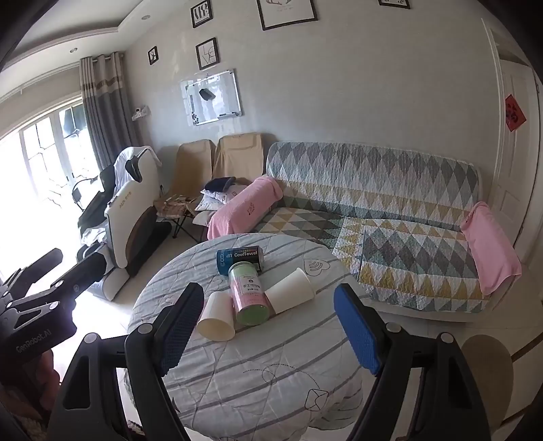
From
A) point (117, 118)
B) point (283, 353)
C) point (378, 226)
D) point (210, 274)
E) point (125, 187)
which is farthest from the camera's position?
point (117, 118)

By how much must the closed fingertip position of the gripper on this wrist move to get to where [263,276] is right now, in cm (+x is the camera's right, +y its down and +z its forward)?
(-1.1, 7.2, 38.6)

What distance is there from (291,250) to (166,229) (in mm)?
1998

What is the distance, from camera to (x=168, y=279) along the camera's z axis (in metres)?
0.543

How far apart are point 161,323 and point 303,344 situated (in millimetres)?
336

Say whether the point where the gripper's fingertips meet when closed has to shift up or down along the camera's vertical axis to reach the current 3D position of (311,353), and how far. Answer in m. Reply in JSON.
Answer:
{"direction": "down", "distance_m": 0.183}

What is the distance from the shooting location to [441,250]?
881mm

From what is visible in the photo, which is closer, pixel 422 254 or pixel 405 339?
pixel 405 339

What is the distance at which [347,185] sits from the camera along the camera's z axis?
1.287 meters

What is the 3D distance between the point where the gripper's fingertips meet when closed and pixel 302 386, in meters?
0.272

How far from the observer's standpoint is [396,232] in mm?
1092

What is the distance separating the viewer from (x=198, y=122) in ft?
5.887

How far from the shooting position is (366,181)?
4.005ft

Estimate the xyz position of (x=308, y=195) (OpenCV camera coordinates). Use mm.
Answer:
(285, -257, 1437)

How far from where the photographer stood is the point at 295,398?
261 millimetres

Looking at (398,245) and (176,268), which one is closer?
(176,268)

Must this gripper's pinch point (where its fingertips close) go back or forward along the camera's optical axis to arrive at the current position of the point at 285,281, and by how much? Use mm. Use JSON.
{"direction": "forward", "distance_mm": 286}

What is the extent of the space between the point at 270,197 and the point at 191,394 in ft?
4.299

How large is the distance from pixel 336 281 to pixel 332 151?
1112mm

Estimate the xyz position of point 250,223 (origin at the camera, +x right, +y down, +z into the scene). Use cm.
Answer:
(-10.6, -5.8, 127.8)

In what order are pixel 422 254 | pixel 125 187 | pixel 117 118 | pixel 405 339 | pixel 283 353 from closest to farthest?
pixel 405 339, pixel 283 353, pixel 422 254, pixel 125 187, pixel 117 118

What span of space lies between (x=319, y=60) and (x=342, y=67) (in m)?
0.171

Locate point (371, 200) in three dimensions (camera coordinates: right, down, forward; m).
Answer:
(0.675, -0.205, 1.236)

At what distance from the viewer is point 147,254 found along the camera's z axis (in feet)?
6.105

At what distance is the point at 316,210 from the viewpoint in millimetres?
1447

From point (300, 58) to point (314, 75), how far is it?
16.9cm

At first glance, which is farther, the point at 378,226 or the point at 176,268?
the point at 378,226
